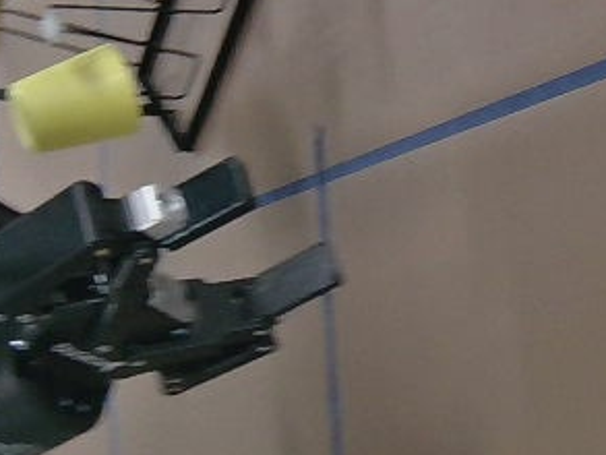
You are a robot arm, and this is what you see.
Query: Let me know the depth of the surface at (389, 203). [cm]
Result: 62.8 centimetres
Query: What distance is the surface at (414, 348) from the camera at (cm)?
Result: 60.3 centimetres
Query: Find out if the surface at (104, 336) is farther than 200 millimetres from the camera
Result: Yes
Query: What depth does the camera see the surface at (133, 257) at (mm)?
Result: 423 millimetres
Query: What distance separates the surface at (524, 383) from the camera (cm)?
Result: 52.2 centimetres
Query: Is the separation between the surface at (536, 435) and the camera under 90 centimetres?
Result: Yes
